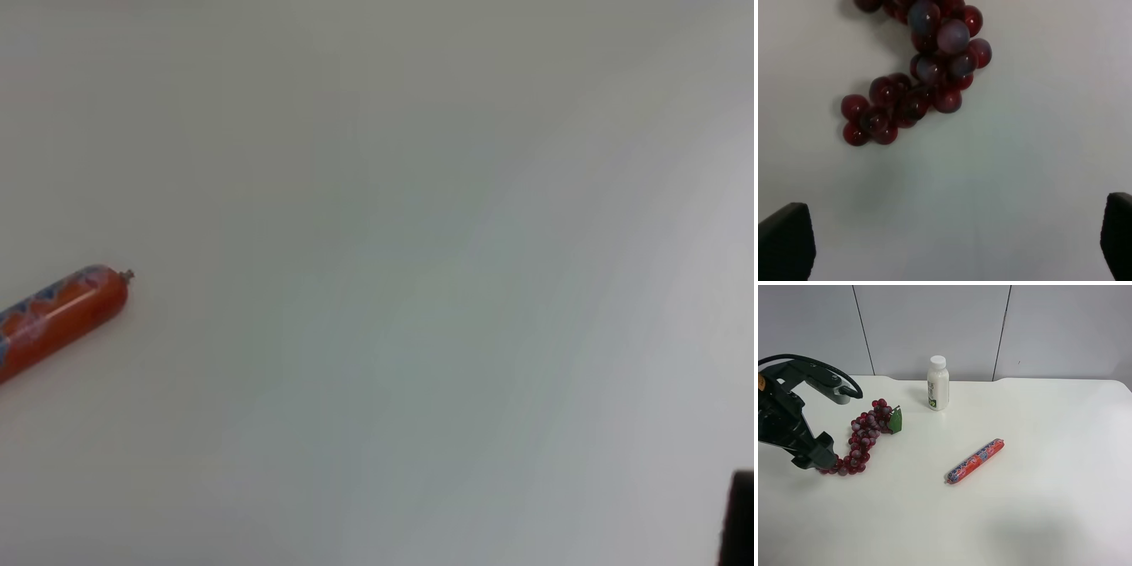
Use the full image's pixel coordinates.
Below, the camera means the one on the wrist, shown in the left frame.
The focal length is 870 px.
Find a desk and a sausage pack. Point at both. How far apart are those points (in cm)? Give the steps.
Desk: at (489, 357), depth ≈ 45.0 cm
Sausage pack: at (33, 335), depth ≈ 43.1 cm
Gap in the image plane ≈ 22.6 cm
Depth gap = 45.0 - 43.1 = 1.9 cm
Straight-line distance = √(gap in the image plane² + depth gap²) = √(22.6² + 1.9²) = 22.7 cm
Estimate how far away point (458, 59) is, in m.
0.58
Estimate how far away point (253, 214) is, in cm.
50.4
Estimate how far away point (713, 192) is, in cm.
51.6
